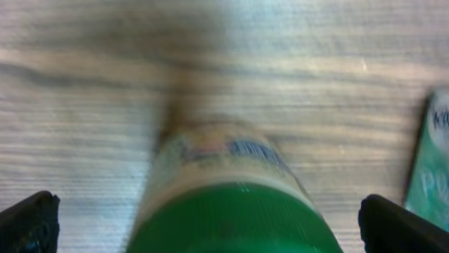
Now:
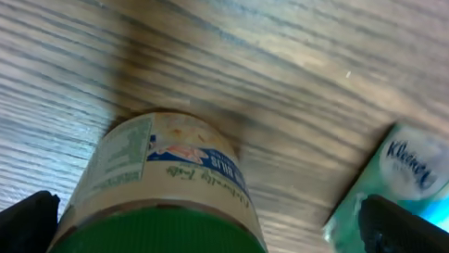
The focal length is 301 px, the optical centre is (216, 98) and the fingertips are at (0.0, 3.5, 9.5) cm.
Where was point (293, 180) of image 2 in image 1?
[351, 180]
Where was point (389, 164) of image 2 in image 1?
[439, 135]
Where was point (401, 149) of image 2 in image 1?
[445, 118]
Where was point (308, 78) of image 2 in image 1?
[328, 82]
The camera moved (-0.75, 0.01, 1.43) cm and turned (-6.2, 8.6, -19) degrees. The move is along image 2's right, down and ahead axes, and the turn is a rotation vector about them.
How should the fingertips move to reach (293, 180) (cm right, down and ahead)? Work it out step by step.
Same point in image 1: (351, 180)
Lens distortion: small
Without the rotation = (351, 180) rotated by (6.2, -8.6, 19) degrees = (272, 173)
Disparity in x = 272 − 293 = -21 px
Pixels from centre = 272 − 216 = 56 px
Depth = (focal length × move right − pixels from centre × move ahead) / disparity = (301 × (-0.75) − 56 × 1.43) / (-21) = (-225.75 − 80.08) / (-21) = -305.83 / (-21) = 14.6 cm
Right of the camera = (x − centre x) × depth / focal length = (293 − 216) × 14.6 / 301 = 3.7 cm
Down from the camera = (y − centre y) × depth / focal length = (180 − 98) × 14.6 / 301 = 4.0 cm
Offset = (right, down, depth) − fingertips = (3.7, 4.0, 14.6) − (0.0, 3.5, 9.5) = (3.7, 0.5, 5.1) cm
Would closing now pinch that exact spot? no
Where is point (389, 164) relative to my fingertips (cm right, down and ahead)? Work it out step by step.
Same point in image 1: (439, 135)
Lens distortion: small
Without the rotation = (439, 135) rotated by (6.2, -8.6, 19) degrees = (357, 157)
Disparity in x = 357 − 389 = -32 px
Pixels from centre = 357 − 216 = 141 px
Depth = (focal length × move right − pixels from centre × move ahead) / disparity = (301 × (-0.75) − 141 × 1.43) / (-32) = (-225.75 − 201.63) / (-32) = -427.38 / (-32) = 13.4 cm
Right of the camera = (x − centre x) × depth / focal length = (389 − 216) × 13.4 / 301 = 7.7 cm
Down from the camera = (y − centre y) × depth / focal length = (164 − 98) × 13.4 / 301 = 2.9 cm
Offset = (right, down, depth) − fingertips = (7.7, 2.9, 13.4) − (0.0, 3.5, 9.5) = (7.7, -0.6, 3.9) cm
Would closing now pinch that exact spot? no
